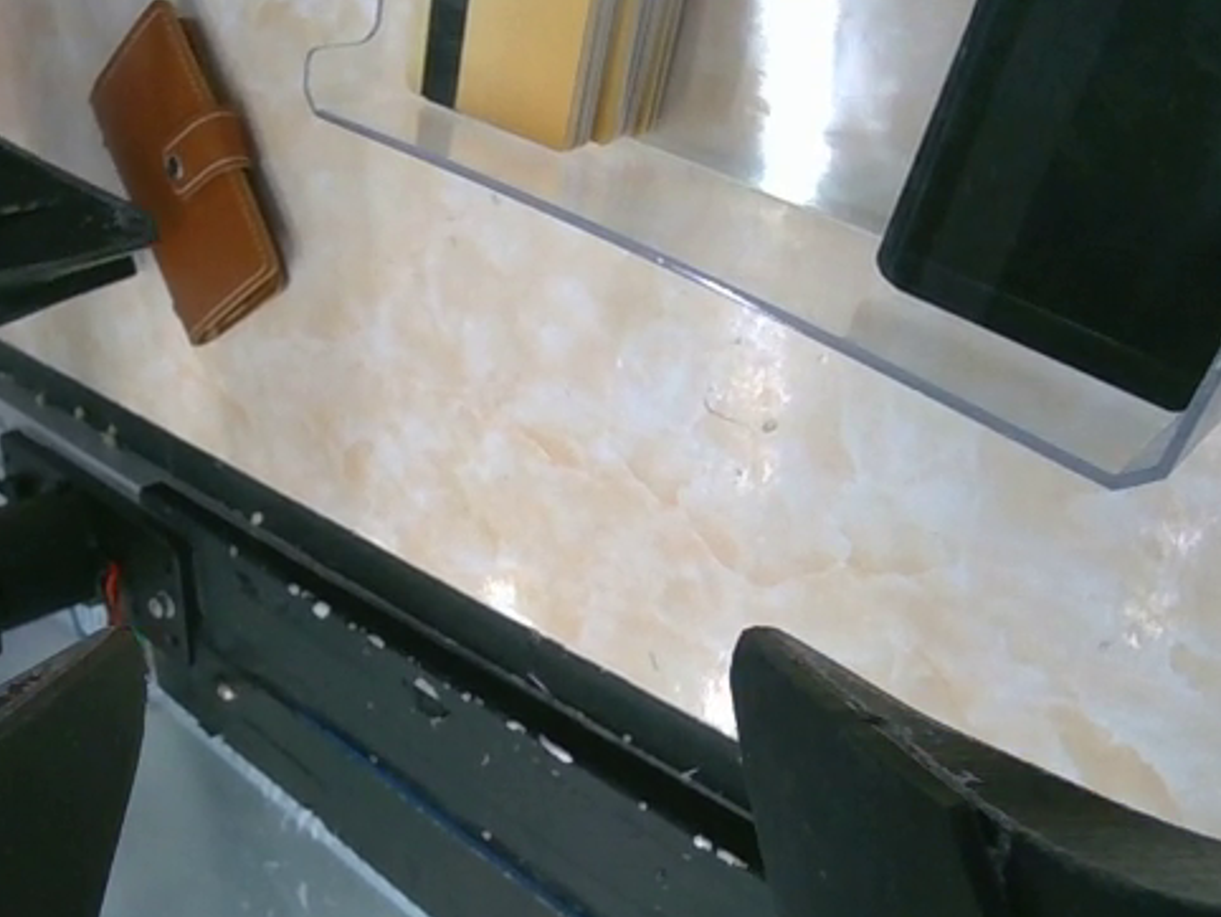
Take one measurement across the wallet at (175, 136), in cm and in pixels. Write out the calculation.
Actual size ≈ 11.1 cm
Edge pixels: (131, 30), (250, 313)
Size in the image = √((250 - 131)² + (313 - 30)²) = 307 px
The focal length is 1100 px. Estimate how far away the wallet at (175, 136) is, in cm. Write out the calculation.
Distance = focal length · actual size / size in the image = 1100 · 11.1 / 307 = 39.8 cm
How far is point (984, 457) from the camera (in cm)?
23.1
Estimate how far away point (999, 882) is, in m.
0.08
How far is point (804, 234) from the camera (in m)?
0.24
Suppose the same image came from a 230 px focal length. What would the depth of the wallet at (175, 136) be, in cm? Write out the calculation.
Distance = focal length · actual size / size in the image = 230 · 11.1 / 307 = 8.3 cm
